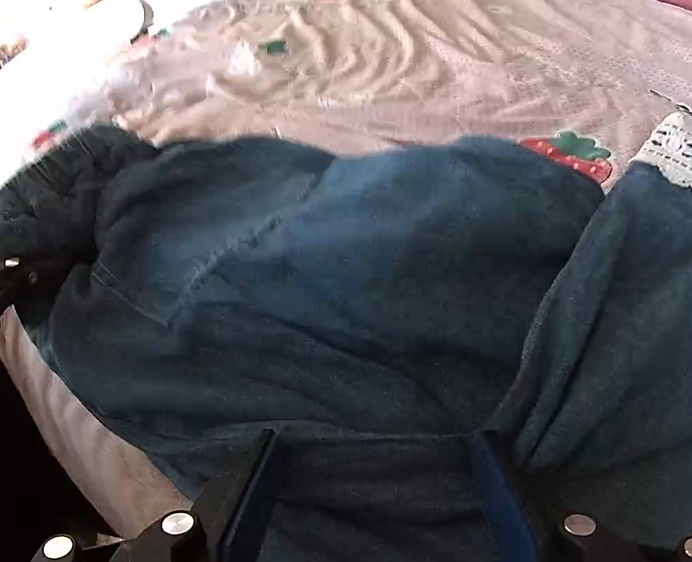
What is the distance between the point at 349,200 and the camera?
0.482 feet

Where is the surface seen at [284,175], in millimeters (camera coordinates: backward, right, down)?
(-200, -30, -51)

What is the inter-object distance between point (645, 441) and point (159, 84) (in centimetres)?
50.0

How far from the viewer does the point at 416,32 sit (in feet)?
1.16

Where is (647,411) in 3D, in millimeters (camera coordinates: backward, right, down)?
(-100, 91, 37)

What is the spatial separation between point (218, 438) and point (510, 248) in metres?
0.11

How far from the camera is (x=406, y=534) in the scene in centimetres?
10.4

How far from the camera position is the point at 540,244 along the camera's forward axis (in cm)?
12.4

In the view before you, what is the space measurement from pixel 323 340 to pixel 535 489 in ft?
0.26

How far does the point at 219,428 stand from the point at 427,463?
0.07 metres

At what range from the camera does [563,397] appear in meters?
0.11

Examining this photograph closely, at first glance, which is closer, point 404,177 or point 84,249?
point 404,177

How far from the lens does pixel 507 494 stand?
0.259 feet

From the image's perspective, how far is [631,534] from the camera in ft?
0.28

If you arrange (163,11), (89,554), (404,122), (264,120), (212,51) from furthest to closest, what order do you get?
(163,11)
(212,51)
(264,120)
(404,122)
(89,554)

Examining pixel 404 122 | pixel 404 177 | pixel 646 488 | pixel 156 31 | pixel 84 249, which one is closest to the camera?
pixel 646 488

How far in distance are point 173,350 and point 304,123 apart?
189mm

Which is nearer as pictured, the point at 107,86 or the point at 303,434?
the point at 303,434

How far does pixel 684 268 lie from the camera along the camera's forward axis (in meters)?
0.11

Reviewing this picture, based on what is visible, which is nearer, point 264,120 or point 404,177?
point 404,177

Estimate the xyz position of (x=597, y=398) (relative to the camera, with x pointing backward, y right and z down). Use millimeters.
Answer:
(-102, 71, 31)

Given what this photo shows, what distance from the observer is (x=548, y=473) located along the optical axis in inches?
4.06

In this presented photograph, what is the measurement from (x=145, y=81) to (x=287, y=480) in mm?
471
